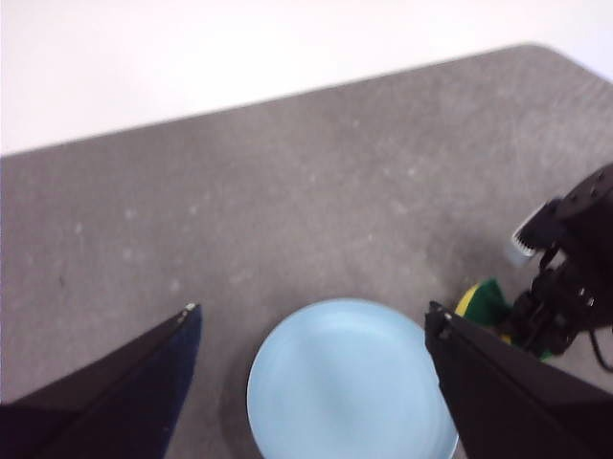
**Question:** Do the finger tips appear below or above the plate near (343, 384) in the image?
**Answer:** above

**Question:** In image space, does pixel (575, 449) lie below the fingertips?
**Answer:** yes

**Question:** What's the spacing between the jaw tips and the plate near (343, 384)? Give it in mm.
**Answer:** around 343 mm

